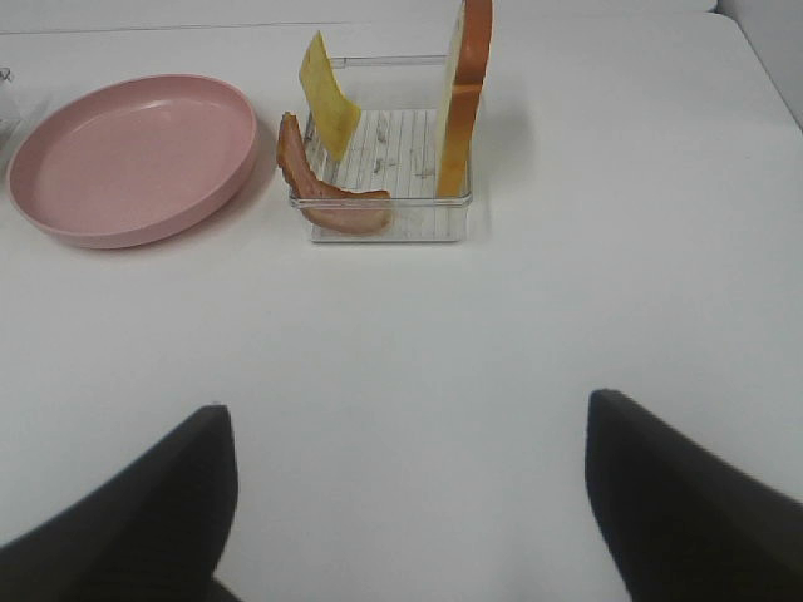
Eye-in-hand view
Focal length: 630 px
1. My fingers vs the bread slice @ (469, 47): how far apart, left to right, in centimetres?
5.2 centimetres to the right
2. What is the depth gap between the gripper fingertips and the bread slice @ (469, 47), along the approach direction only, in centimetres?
33.8 centimetres
